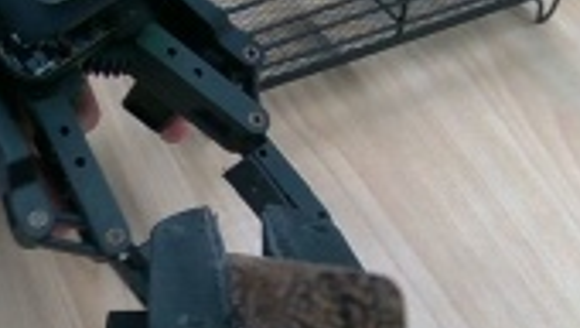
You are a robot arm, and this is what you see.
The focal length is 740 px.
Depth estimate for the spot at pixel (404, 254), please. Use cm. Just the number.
32
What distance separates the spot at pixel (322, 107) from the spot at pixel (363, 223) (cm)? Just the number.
7
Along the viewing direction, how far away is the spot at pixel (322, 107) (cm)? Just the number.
38
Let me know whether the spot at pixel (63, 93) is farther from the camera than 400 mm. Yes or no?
No
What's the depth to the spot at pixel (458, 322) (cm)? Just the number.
30
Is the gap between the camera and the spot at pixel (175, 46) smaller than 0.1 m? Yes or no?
No
